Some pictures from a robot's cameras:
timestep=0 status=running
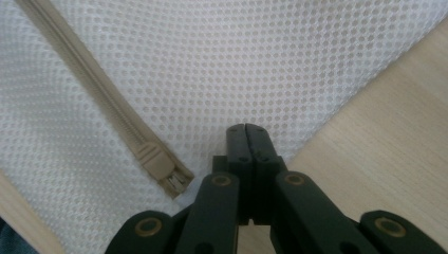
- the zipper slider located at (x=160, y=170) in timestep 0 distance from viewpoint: 3.8 in
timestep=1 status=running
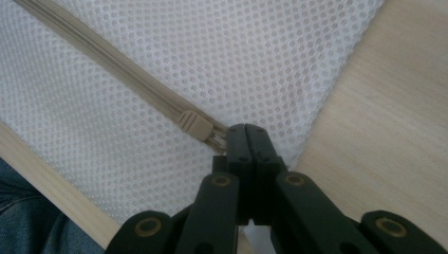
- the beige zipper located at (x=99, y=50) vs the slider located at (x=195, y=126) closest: the slider
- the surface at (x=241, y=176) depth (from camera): 2.8 in
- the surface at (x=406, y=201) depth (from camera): 4.2 in
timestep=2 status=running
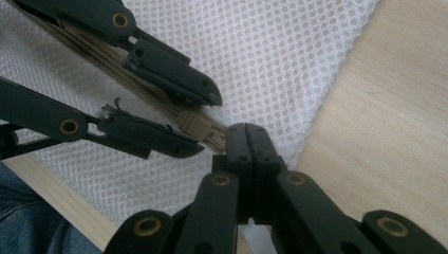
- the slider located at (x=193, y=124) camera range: 4.5 in
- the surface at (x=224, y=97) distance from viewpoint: 4.7 in
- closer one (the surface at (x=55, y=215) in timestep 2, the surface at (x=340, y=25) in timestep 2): the surface at (x=340, y=25) in timestep 2
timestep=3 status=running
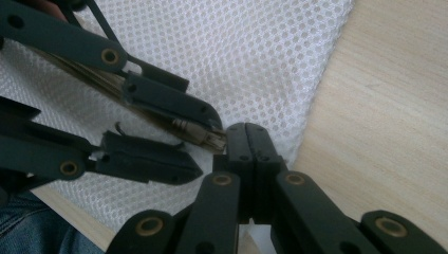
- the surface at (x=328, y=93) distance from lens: 4.3 in
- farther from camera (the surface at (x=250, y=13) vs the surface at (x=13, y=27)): the surface at (x=250, y=13)
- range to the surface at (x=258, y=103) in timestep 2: 4.6 in
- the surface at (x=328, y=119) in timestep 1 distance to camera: 4.4 in
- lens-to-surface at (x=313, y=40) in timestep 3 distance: 4.2 in
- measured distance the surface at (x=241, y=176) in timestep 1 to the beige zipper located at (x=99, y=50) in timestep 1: 4.4 in
